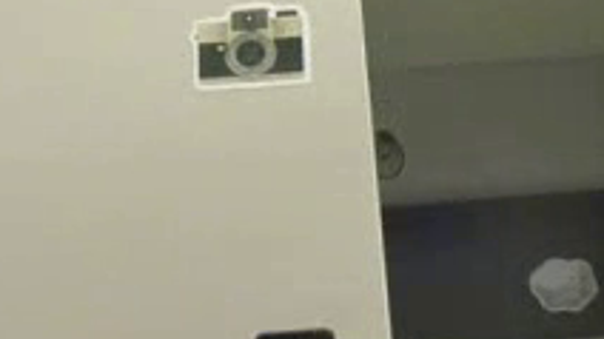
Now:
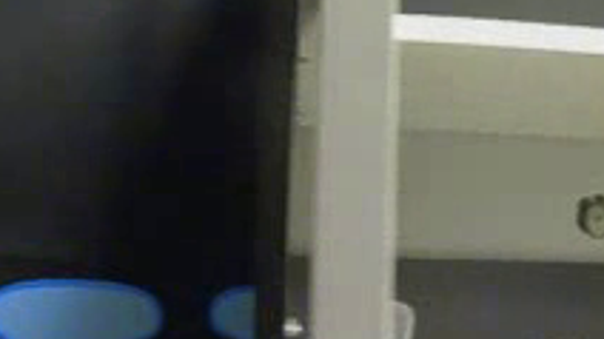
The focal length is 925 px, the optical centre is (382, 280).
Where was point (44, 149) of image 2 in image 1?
out of view
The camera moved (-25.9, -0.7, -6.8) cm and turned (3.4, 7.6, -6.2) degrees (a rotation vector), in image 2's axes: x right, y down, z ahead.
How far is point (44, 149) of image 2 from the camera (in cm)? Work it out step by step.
Match in image 1: out of view, so can't triangulate
Estimated depth ≈ 76.8 cm
